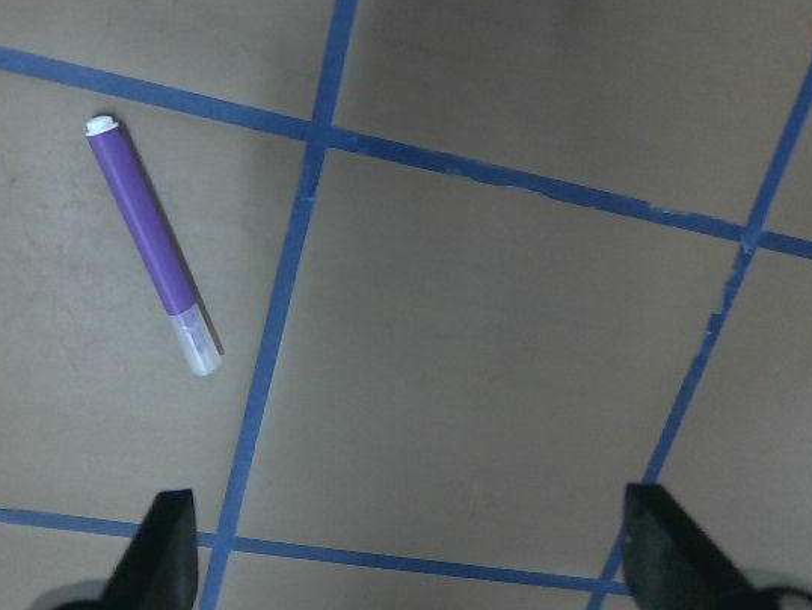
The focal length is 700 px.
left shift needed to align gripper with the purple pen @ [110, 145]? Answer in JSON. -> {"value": true}
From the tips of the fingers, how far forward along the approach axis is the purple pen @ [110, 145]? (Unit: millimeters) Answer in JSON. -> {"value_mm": 163}
